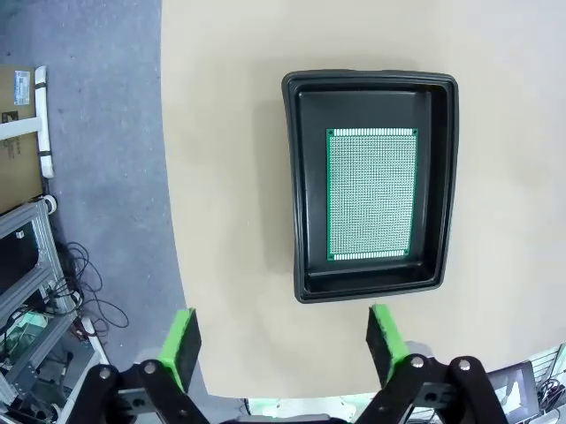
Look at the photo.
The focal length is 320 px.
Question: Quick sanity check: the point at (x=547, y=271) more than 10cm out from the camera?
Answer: Yes.

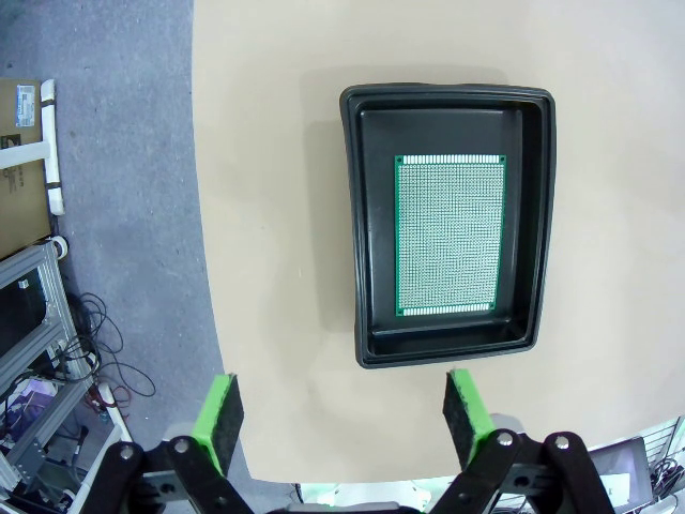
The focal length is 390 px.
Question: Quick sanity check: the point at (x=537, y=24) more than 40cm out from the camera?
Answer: No.

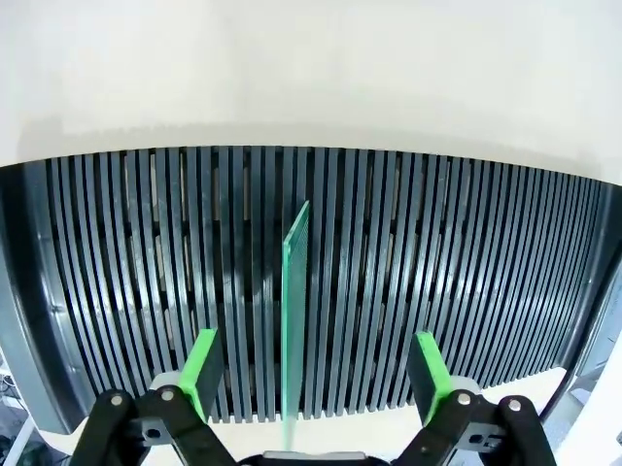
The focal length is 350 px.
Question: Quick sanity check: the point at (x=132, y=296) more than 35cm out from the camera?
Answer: No.

